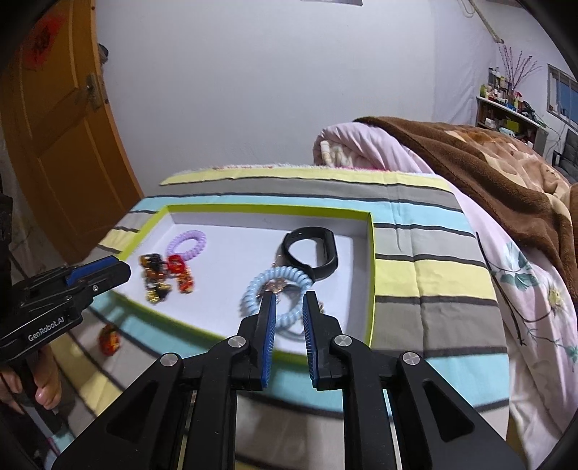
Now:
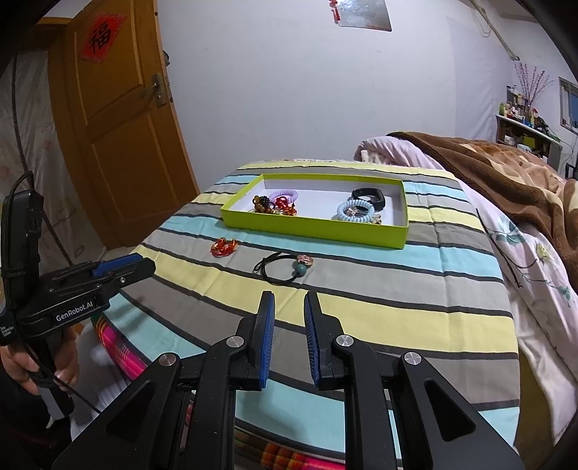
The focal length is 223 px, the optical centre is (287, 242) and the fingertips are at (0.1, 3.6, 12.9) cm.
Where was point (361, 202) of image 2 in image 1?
[291, 273]
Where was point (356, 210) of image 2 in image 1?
[282, 286]
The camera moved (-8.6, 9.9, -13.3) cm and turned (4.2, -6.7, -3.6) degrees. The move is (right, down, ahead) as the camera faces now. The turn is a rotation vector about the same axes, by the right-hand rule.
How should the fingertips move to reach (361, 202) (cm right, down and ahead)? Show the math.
Same point in image 1: (291, 273)
Lens distortion: small
Without the rotation = (291, 273) rotated by (-4.2, 6.7, 3.6) degrees = (315, 291)
Disparity in y = 291 - 202 = 89 px
Pixels from centre = 291 - 242 = 49 px
Depth = (focal length * move down - pixels from centre * move ahead) / disparity = (223 * 9.9 - 49 * (-13.3)) / 89 = (2207.7 - (-651.7)) / 89 = 2859.4 / 89 = 32.1 cm
Right of the camera ~ 11.2 cm
Down from the camera ~ -6.1 cm
From the fingertips = (right, down, depth) - fingertips = (11.2, -6.1, 32.1) - (0.1, 3.6, 12.9) = (11.1, -9.7, 19.2) cm
Would closing now pinch that exact spot? no
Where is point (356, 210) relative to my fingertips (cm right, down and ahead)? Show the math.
Same point in image 1: (282, 286)
Lens distortion: small
Without the rotation = (282, 286) rotated by (-4.2, 6.7, 3.6) degrees = (305, 304)
Disparity in y = 304 - 210 = 94 px
Pixels from centre = 304 - 242 = 62 px
Depth = (focal length * move down - pixels from centre * move ahead) / disparity = (223 * 9.9 - 62 * (-13.3)) / 94 = (2207.7 - (-824.6)) / 94 = 3032.3 / 94 = 32.3 cm
Right of the camera ~ 10.5 cm
Down from the camera ~ -4.9 cm
From the fingertips = (right, down, depth) - fingertips = (10.5, -4.9, 32.3) - (0.1, 3.6, 12.9) = (10.4, -8.5, 19.4) cm
Would closing now pinch that exact spot? no
